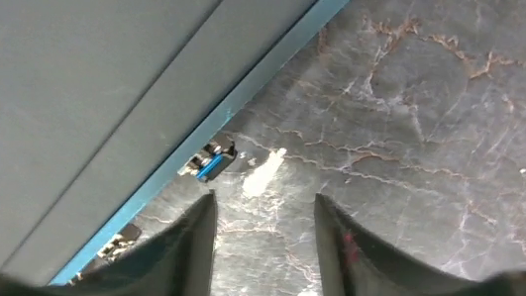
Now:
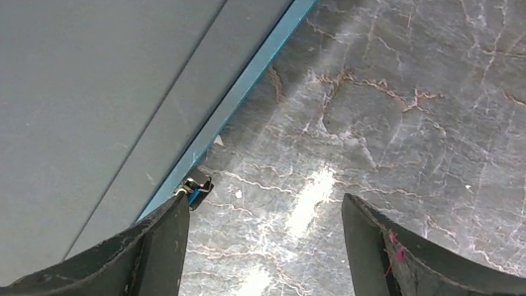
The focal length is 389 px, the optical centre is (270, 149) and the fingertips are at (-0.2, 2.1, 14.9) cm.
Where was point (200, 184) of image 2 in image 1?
[224, 149]
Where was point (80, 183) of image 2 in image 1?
[63, 137]
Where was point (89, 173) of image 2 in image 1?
[77, 124]
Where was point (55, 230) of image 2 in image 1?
[24, 195]
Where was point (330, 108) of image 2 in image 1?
[382, 66]
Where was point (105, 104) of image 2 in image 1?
[107, 30]
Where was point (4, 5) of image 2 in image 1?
out of view
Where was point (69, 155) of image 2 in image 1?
[50, 98]
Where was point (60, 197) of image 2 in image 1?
[33, 153]
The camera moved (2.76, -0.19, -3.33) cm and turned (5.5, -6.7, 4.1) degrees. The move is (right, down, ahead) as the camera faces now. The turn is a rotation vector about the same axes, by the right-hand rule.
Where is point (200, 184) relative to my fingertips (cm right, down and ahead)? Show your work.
Match in image 1: (224, 149)
Lens distortion: small
Corrected for the turn = (224, 149) rotated by (-5.5, 6.7, -4.1) degrees = (271, 188)
Shift in x = 271 − 200 = 71 px
Pixels from centre = 271 − 270 = 1 px
Depth = (focal length × move right − pixels from centre × move ahead) ÷ shift = (389 × 2.76 − 1 × (-3.33)) ÷ 71 = (1073.64 − (-3.33)) ÷ 71 = 1076.97 ÷ 71 = 15.2 cm
Right of the camera = (x − centre x) × depth ÷ focal length = (200 − 270) × 15.2 ÷ 389 = -2.7 cm
Down from the camera = (y − centre y) × depth ÷ focal length = (184 − 149) × 15.2 ÷ 389 = 1.4 cm
Offset = (right, down, depth) − fingertips = (-2.7, 1.4, 15.2) − (-0.2, 2.1, 14.9) = (-2.5, -0.7, 0.3) cm
Between the fingers? maybe
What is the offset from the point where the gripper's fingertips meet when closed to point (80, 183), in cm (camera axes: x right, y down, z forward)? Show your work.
Match in image 1: (63, 137)
Lens distortion: small
Corrected for the turn = (63, 137) rotated by (-5.5, 6.7, -4.1) degrees = (119, 187)
Shift in x = 119 − 80 = 39 px
Pixels from centre = 119 − 270 = -151 px
Depth = (focal length × move right − pixels from centre × move ahead) ÷ shift = (389 × 2.76 − (-151) × (-3.33)) ÷ 39 = (1073.64 − 502.83) ÷ 39 = 570.81 ÷ 39 = 14.6 cm
Right of the camera = (x − centre x) × depth ÷ focal length = (80 − 270) × 14.6 ÷ 389 = -7.1 cm
Down from the camera = (y − centre y) × depth ÷ focal length = (183 − 149) × 14.6 ÷ 389 = 1.3 cm
Offset = (right, down, depth) − fingertips = (-7.1, 1.3, 14.6) − (-0.2, 2.1, 14.9) = (-6.9, -0.8, -0.3) cm
Between the fingers? no
